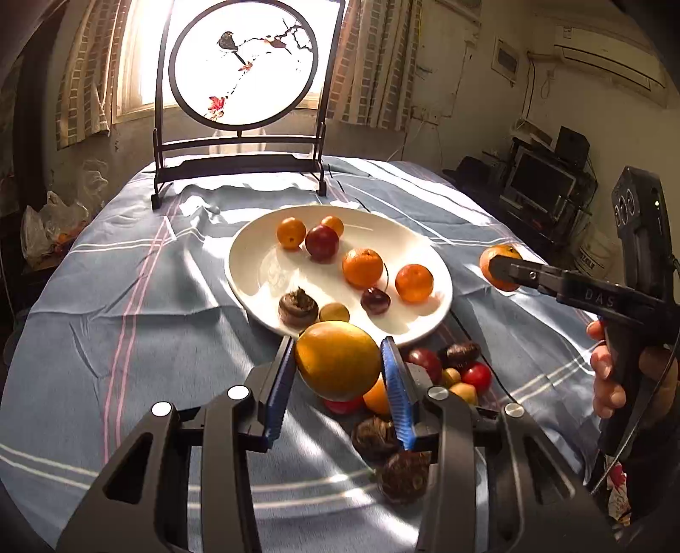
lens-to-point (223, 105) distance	389 mm
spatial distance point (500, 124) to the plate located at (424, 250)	1643 mm
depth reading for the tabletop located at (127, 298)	221 mm
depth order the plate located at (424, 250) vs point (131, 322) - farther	the plate located at (424, 250)
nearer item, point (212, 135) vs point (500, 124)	point (212, 135)
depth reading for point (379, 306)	254 mm
